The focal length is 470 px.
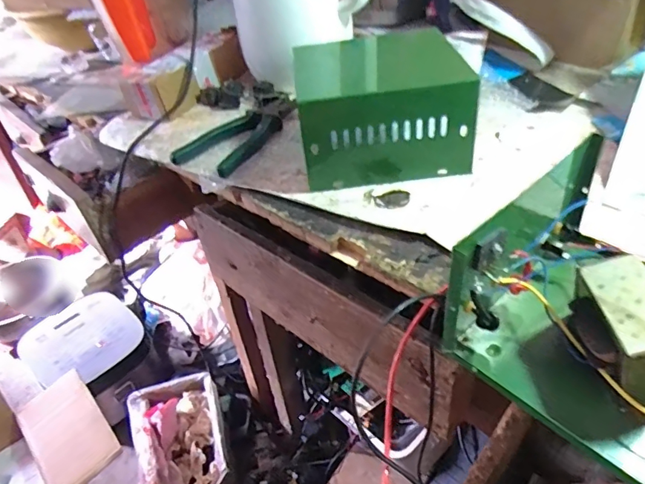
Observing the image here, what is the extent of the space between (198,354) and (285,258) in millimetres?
776

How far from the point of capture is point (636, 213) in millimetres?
417

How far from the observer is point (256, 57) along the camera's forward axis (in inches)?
27.10

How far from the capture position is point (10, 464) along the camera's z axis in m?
0.81

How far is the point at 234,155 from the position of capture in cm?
54.0

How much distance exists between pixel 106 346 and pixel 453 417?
2.778 feet

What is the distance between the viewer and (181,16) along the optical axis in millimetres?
862

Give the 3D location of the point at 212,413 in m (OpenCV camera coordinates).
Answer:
(-0.232, 0.362, 0.999)

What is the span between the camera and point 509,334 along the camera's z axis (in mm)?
337

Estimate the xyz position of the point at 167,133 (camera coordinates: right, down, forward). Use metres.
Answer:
(-0.209, -0.146, 0.639)

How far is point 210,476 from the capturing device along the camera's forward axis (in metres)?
0.97

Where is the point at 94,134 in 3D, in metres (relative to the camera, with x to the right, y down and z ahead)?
(-0.342, -0.162, 0.710)

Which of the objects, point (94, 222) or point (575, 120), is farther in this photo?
point (94, 222)

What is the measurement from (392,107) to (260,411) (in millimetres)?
879

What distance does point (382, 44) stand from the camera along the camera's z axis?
2.212 feet

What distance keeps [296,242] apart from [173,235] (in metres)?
0.91

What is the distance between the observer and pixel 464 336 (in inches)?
13.28

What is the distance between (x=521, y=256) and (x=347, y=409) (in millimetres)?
675

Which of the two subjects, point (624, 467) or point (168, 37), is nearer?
point (624, 467)

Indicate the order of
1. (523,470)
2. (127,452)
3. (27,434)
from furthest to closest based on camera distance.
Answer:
1. (127,452)
2. (27,434)
3. (523,470)

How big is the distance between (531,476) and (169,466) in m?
0.78

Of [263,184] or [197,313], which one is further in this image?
[197,313]

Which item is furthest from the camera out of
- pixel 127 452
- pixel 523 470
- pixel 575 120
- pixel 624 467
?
pixel 127 452
